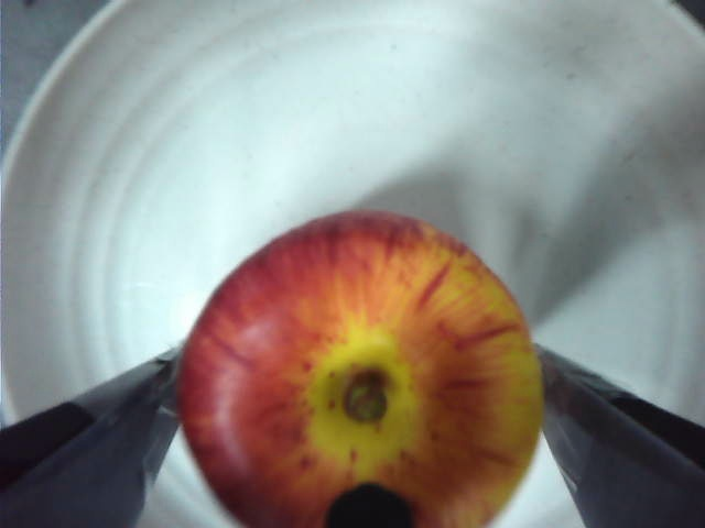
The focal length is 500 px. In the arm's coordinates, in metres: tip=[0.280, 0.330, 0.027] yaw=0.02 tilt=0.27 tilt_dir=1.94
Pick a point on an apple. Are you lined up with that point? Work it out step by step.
Apple: at (362, 369)
Where the gripper would land: (360, 358)
Gap right in the picture: about 0.005 m
Gap up in the picture: about 0.015 m (as if seen from straight overhead; perspective puts the point's pixel below the landing spot)
Picture right, in the arm's axes = (cos(yaw), sin(yaw)) = (cos(0.02), sin(0.02)) = (1.000, 0.020)
Picture up, in the arm's axes = (-sin(yaw), cos(yaw)) = (-0.020, 1.000)
Move = gap right * picture right + gap up * picture up = 0.005 * (1.000, 0.020) + 0.015 * (-0.020, 1.000) = (0.005, 0.015) m
Goal = tip + move = (0.280, 0.330) + (0.005, 0.015) = (0.285, 0.345) m
Length of the move = sqrt(0.005^2 + 0.015^2) = 0.016 m
Lined up (within 0.02 m)? 0.016 < 0.02, so yes
